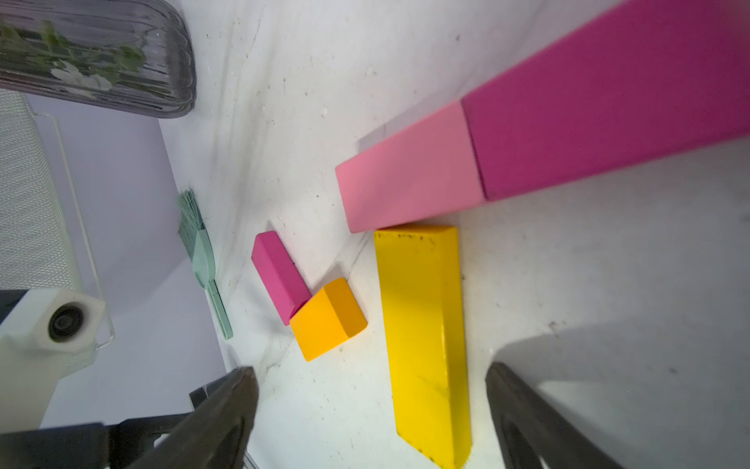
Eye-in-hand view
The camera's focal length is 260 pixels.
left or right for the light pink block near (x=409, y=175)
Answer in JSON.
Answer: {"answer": "right"}
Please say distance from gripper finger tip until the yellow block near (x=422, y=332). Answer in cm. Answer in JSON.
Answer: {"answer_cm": 2.4}
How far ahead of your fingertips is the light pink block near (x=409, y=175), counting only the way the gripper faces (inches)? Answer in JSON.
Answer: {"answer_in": 0.9}
